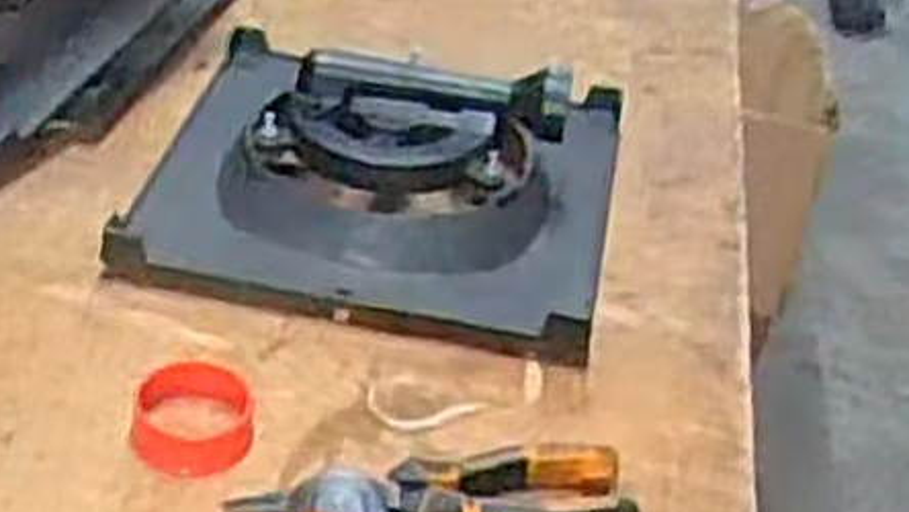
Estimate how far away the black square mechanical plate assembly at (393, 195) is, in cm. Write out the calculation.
Opposite edges: (105, 223), (594, 315)
True size ≈ 32.8 cm
Size in the image = sqrt((594 - 105)^2 + (315 - 223)^2) = 498 px
Focal length ≈ 1600 px
Distance = focal length * true size / size in the image = 1600 * 32.8 / 498 = 105.4 cm
